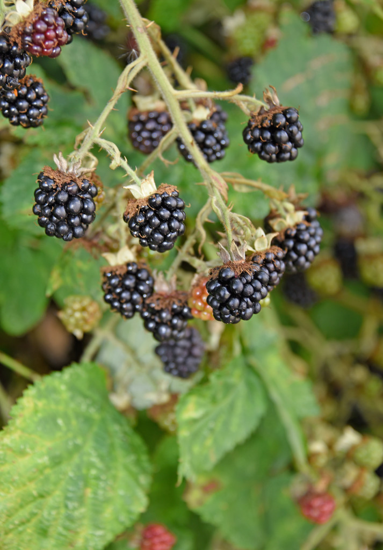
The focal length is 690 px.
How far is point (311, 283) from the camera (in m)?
0.34
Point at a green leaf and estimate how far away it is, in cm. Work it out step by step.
Position in the image: (218, 416)
Edge pixels: (180, 473), (250, 369)
Apparent span = √((250 - 180)² + (473 - 369)²) = 125 px
True span ≈ 4.7 cm
Distance = focal length · true span / apparent span = 690 · 4.7 / 125 = 25.9 cm
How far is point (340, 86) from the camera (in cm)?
32.9
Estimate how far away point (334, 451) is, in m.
0.29
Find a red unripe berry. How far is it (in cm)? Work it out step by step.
Position in the image: (317, 506)
Edge pixels: (298, 502), (334, 510)
Apparent span = √((334 - 298)² + (510 - 502)²) = 37 px
True span ≈ 1.5 cm
Distance = focal length · true span / apparent span = 690 · 1.5 / 37 = 28.0 cm
